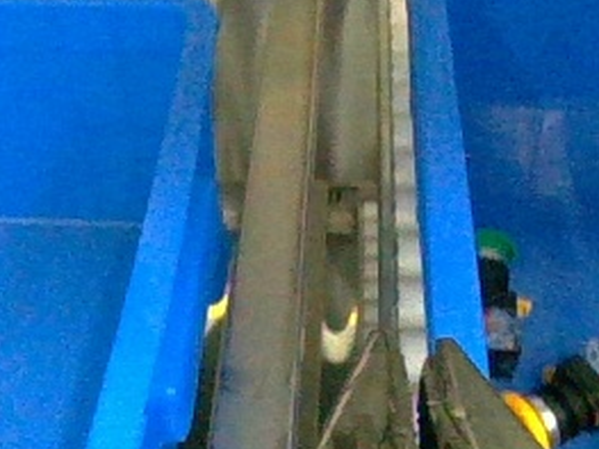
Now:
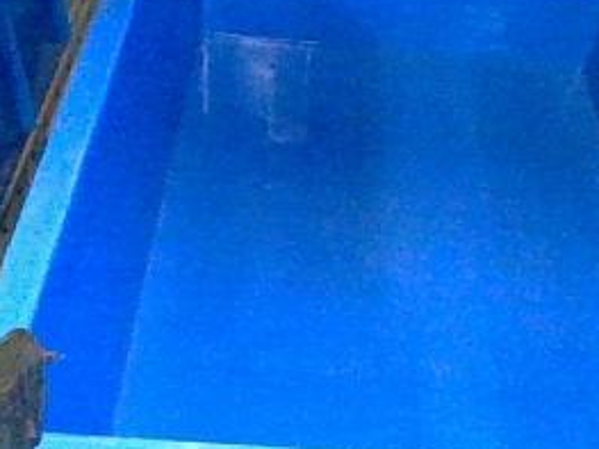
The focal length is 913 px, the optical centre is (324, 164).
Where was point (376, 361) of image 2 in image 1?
hidden
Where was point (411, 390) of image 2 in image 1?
out of view
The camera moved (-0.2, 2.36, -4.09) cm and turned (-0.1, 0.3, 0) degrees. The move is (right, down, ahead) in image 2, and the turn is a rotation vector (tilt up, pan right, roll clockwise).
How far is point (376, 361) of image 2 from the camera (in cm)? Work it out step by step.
Match in image 1: hidden, so can't triangulate
Depth by eye ~ 51.1 cm
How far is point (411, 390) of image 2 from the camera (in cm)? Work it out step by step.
Match in image 1: out of view, so can't triangulate
Depth by eye ~ 49.6 cm
